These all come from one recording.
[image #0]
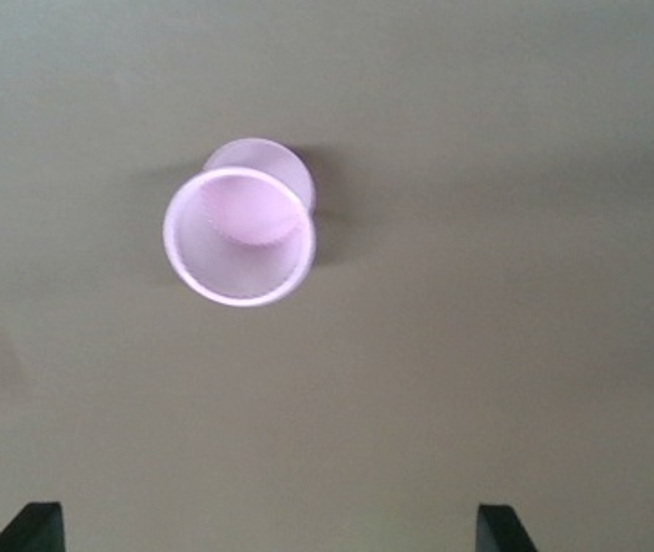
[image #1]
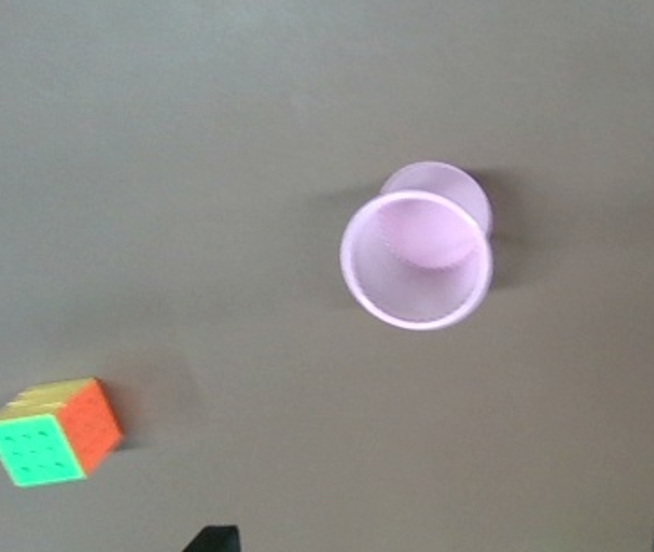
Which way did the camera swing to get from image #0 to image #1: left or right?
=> Left.
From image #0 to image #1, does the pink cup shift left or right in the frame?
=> Right.
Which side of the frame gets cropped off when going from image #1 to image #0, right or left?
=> Left.
